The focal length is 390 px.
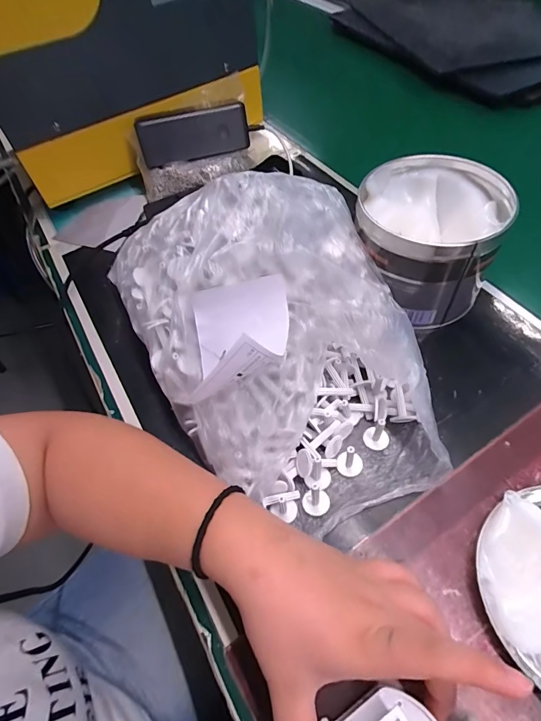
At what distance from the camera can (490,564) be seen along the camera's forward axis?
0.835 feet

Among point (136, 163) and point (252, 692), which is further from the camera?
point (136, 163)

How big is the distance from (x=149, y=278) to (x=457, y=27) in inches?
32.29

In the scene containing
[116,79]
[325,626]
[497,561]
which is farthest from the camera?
[116,79]

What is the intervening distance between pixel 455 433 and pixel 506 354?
0.102 meters

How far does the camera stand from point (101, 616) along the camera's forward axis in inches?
15.67

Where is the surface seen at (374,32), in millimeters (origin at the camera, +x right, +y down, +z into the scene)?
(217, -684, 822)

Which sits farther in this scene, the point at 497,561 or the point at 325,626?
the point at 497,561

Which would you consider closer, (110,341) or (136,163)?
(110,341)

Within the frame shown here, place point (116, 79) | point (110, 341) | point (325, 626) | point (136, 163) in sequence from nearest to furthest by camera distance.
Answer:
1. point (325, 626)
2. point (110, 341)
3. point (136, 163)
4. point (116, 79)

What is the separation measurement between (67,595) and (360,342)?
0.409 metres

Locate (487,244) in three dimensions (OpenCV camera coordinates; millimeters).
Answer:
(168, -90, 305)

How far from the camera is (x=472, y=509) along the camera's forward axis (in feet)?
0.935

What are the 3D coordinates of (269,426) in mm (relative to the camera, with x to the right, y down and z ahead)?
(-1, 51, 300)

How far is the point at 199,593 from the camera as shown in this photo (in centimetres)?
26.7

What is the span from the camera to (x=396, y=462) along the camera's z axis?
0.308 meters

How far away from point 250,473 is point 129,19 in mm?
521

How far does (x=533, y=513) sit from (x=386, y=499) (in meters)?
0.093

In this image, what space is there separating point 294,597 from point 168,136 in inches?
18.57

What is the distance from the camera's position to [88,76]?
1.795 feet

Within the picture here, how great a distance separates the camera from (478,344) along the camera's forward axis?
0.369m

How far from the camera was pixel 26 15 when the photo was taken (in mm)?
489

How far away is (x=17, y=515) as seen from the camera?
0.253 meters
